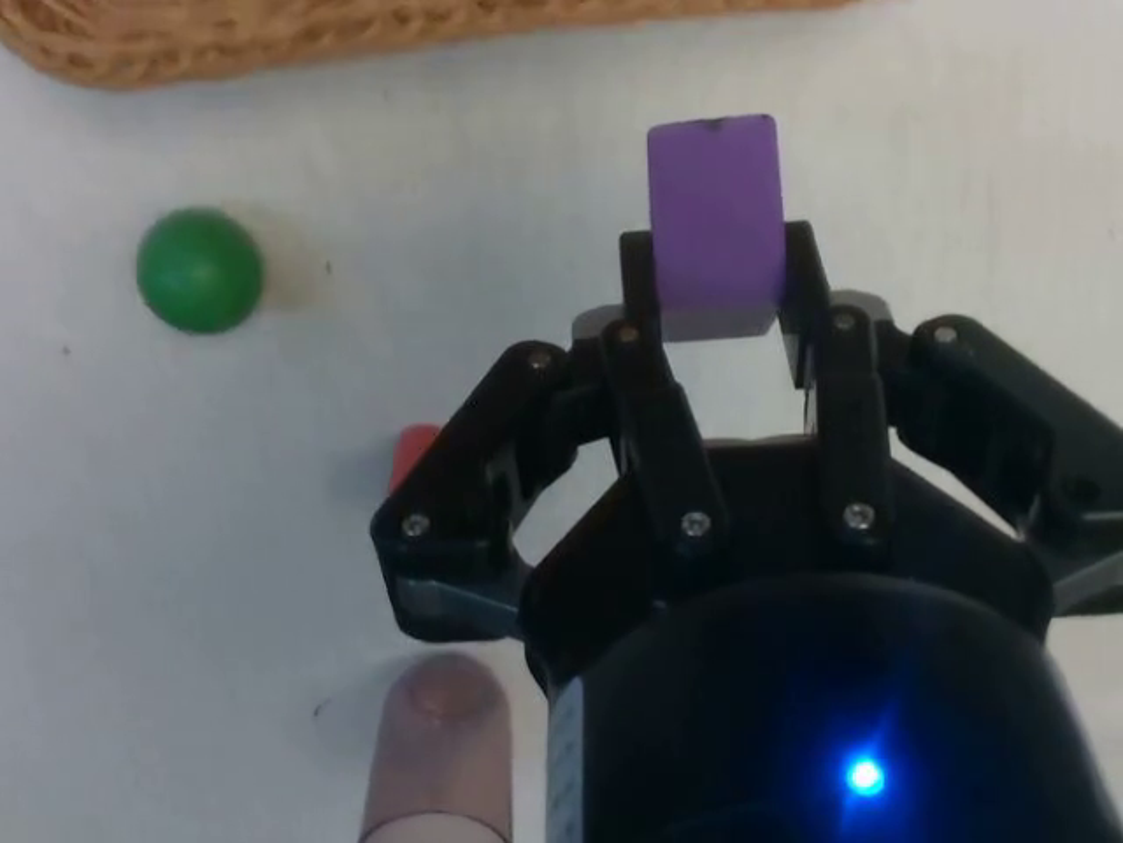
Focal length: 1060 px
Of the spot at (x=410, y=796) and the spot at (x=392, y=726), the spot at (x=392, y=726) is lower.
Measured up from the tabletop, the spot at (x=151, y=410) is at 0.000 meters.
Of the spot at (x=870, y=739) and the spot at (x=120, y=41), the spot at (x=120, y=41) is lower.
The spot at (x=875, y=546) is 0.286 meters above the tabletop.
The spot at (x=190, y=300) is 0.039 meters above the tabletop.
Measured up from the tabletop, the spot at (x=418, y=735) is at 0.047 meters.
